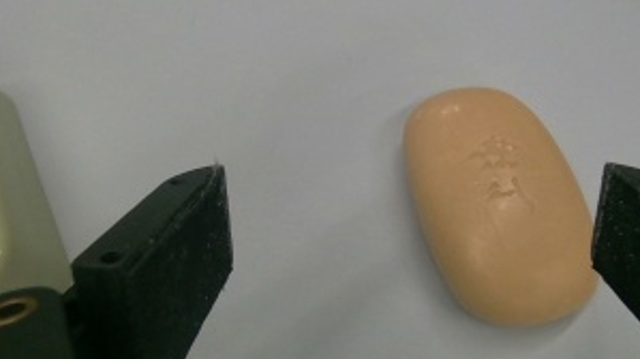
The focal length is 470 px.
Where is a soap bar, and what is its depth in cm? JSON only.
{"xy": [501, 206], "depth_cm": 14.9}
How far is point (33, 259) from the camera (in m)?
0.14
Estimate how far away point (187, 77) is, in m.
0.21
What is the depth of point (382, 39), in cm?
22.2
